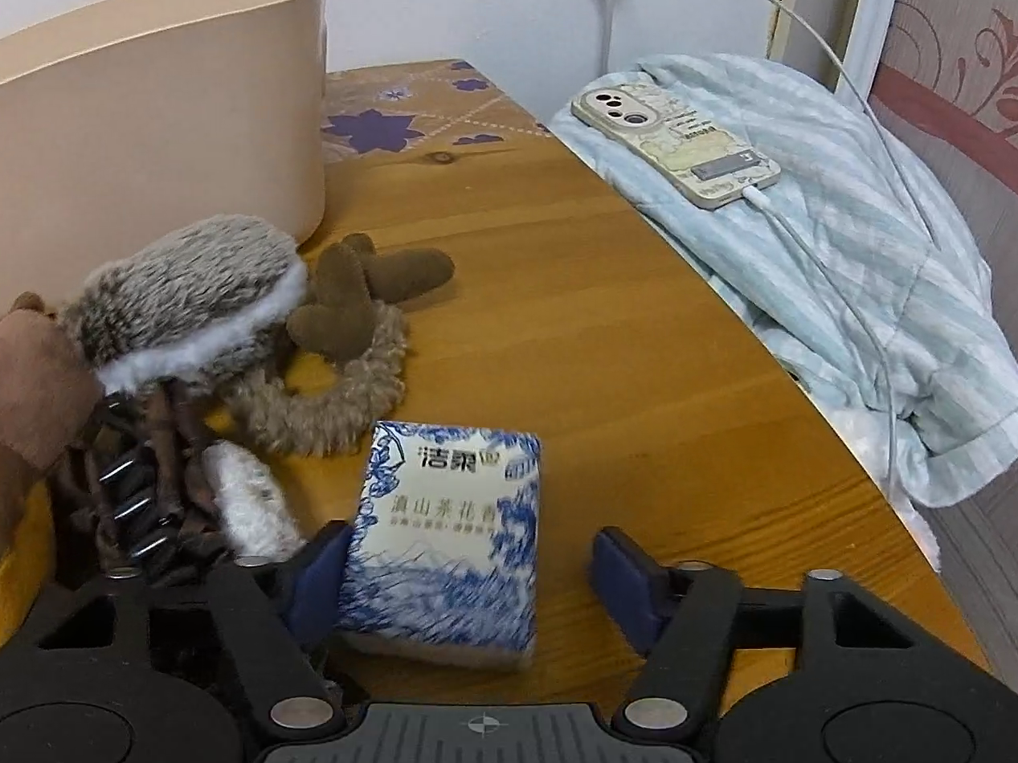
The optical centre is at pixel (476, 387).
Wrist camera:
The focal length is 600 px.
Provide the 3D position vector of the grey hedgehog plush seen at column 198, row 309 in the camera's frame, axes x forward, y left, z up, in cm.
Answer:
(16.0, 8.2, 2.6)
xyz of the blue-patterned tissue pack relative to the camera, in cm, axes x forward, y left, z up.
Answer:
(12.1, 0.9, -3.8)
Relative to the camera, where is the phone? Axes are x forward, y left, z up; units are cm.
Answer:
(36.4, -15.0, 16.1)
